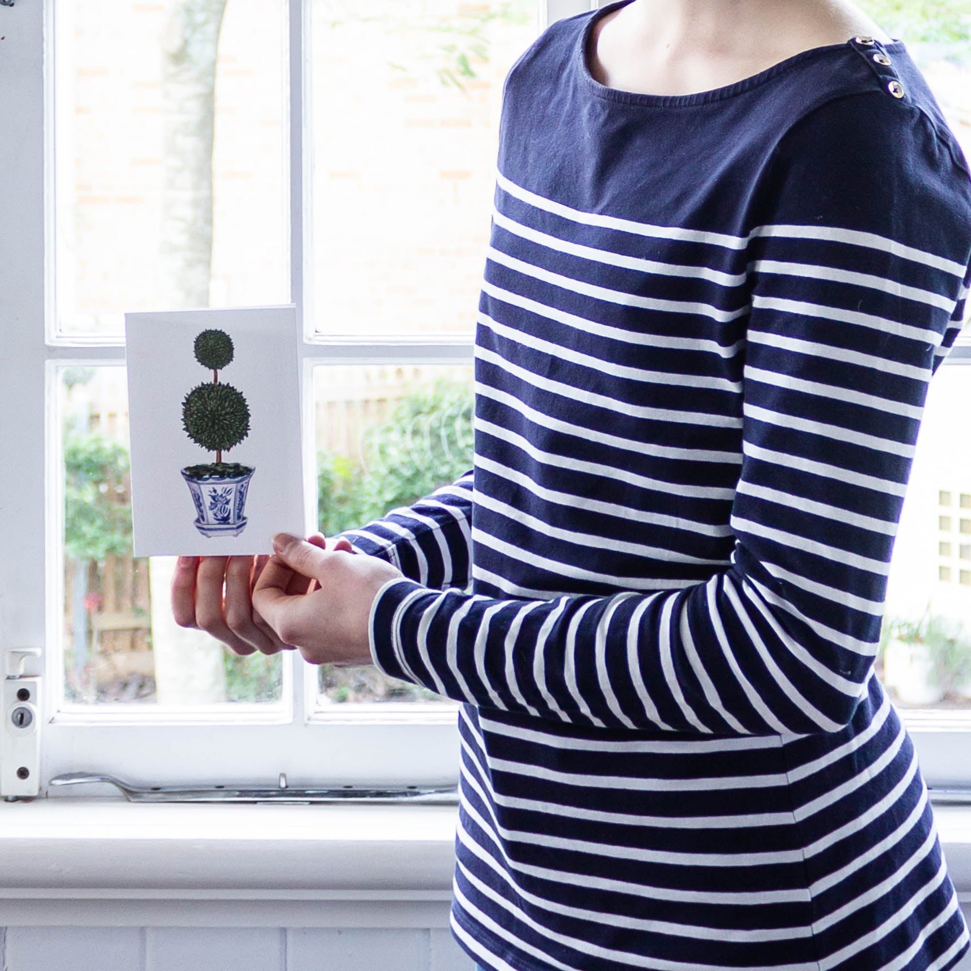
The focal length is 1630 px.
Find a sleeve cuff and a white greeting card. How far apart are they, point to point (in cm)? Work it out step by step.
Sleeve cuff: pixel (390, 626), depth ≈ 107.1 cm
White greeting card: pixel (215, 430), depth ≈ 121.7 cm
Difference across the image ≈ 19.4 cm
Depth difference = 121.7 - 107.1 = 14.6 cm
Distance = sqrt(difference across the image^2 + depth difference^2) = sqrt(19.4^2 + 14.6^2) = 24.3 cm
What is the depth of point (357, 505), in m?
1.673
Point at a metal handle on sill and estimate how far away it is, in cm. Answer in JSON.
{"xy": [266, 792], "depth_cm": 163.1}
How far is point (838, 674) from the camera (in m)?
0.986
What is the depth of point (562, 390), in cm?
108.9
